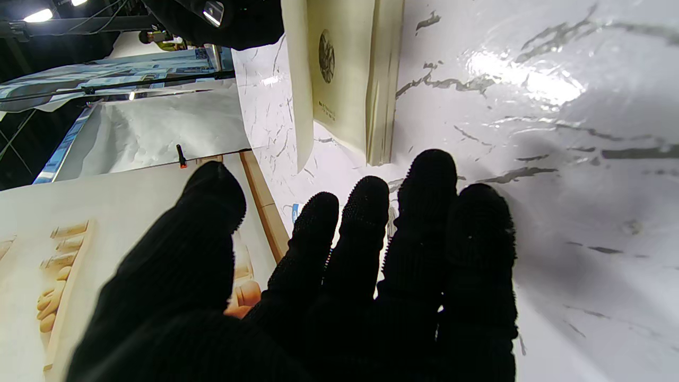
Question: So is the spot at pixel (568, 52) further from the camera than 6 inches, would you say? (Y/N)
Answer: N

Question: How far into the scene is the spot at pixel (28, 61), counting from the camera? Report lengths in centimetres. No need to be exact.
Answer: Roughly 393 centimetres.

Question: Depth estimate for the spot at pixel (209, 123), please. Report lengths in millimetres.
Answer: The depth is 2311 millimetres.

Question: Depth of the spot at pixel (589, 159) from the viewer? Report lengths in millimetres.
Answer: 82 millimetres from the camera.

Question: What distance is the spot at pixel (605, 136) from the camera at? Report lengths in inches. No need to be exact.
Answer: 3 inches.

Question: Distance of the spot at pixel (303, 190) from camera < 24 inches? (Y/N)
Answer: Y

